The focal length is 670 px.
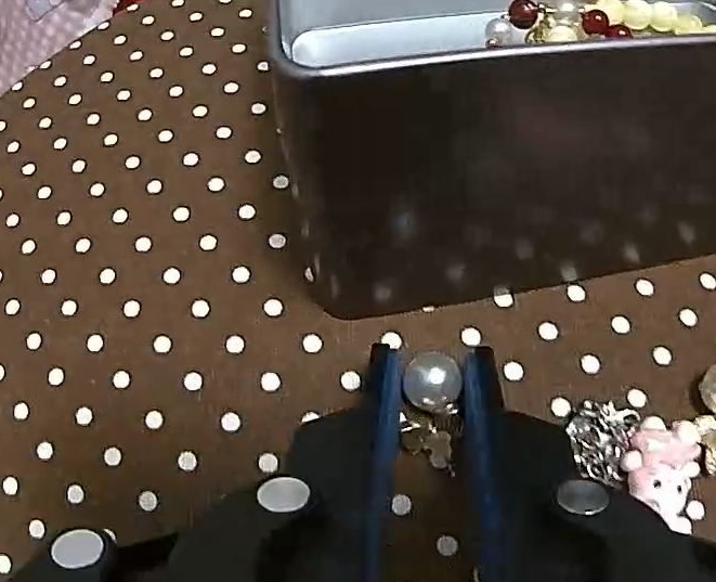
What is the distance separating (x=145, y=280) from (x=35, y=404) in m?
0.039

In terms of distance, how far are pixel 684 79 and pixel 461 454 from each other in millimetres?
79

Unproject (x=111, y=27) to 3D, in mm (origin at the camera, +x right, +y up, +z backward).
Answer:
(-83, 83, -196)

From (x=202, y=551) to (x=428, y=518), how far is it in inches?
2.23

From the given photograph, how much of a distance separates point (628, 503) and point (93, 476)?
102 mm

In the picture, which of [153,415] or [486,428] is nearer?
[486,428]

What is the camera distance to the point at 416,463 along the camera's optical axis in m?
0.126

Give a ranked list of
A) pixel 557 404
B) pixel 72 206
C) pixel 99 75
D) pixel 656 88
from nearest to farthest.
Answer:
pixel 656 88
pixel 557 404
pixel 72 206
pixel 99 75

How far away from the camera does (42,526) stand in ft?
0.397

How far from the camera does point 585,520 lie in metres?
0.075

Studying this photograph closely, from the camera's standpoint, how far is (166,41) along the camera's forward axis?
190 millimetres

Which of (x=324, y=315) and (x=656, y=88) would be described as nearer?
(x=656, y=88)

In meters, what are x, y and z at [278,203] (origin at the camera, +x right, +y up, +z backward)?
(-0.019, 0.021, -0.158)

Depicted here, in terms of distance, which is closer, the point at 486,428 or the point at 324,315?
the point at 486,428

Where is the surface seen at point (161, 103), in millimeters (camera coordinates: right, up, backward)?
(-56, 51, -177)

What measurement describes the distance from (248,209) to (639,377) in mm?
97

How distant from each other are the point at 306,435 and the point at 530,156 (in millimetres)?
56

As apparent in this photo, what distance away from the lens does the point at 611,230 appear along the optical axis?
0.126 m

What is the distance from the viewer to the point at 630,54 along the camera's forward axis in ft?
0.276

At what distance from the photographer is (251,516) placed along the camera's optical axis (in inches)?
3.17

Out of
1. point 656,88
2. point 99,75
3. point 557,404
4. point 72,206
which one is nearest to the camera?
point 656,88

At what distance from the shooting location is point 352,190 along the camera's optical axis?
104 mm

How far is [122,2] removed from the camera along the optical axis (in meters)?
0.968
